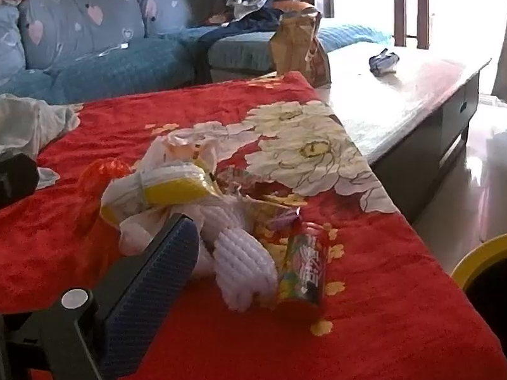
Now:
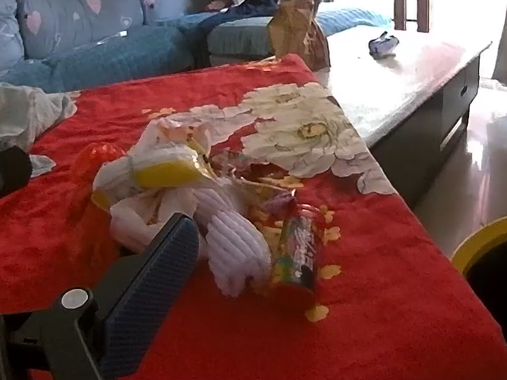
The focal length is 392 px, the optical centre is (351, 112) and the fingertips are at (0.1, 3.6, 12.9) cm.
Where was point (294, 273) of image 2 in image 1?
[300, 289]
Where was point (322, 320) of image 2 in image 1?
[327, 334]
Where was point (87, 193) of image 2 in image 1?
[95, 208]
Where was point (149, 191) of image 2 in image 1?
[157, 207]
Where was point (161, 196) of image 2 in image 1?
[168, 212]
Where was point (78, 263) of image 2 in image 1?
[85, 275]
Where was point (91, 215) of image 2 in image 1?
[99, 229]
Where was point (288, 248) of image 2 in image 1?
[294, 265]
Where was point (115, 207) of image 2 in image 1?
[124, 223]
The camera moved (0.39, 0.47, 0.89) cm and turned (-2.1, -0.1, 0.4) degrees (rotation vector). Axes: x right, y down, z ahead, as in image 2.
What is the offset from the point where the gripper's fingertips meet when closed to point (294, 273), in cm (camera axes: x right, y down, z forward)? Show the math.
In image 1: (300, 289)
Lens distortion: too large to triangulate
Estimated depth ≈ 24.0 cm
Right of the camera ≈ -3.8 cm
Down from the camera ≈ 10.6 cm
Offset = (right, down, depth) - fingertips = (-3.8, 10.6, 24.0) - (0.1, 3.6, 12.9) = (-3.9, 7.0, 11.1) cm
Between the fingers? no
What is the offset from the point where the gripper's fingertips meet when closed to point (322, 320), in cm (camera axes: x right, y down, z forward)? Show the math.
In image 1: (327, 334)
Lens distortion: too large to triangulate
Estimated depth ≈ 22.9 cm
Right of the camera ≈ -1.9 cm
Down from the camera ≈ 13.6 cm
Offset = (right, down, depth) - fingertips = (-1.9, 13.6, 22.9) - (0.1, 3.6, 12.9) = (-2.0, 10.0, 10.0) cm
Between the fingers? no
